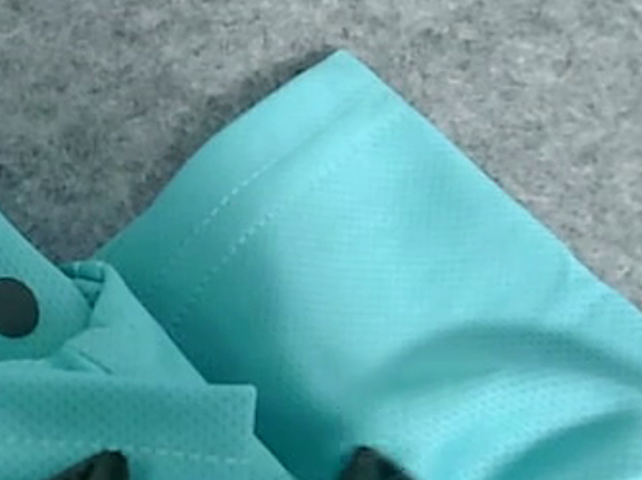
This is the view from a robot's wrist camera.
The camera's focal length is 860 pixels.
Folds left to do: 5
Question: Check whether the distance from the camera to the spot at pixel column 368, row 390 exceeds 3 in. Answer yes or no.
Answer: yes

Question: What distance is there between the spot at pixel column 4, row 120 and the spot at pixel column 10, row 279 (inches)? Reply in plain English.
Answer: ~1.4 in

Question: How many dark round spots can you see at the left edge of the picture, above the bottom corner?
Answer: One

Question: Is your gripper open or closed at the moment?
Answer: It looks open, with a gap between the two dark tips at the bottom edge.

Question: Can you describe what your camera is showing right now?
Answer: A teal piece of fabric with stitched seams lies partly folded on a speckled grey surface, with dark tips showing at the bottom edge.

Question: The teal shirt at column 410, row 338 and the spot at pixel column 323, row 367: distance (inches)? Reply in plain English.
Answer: 0.6 in or so.

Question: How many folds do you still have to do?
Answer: 5 folds

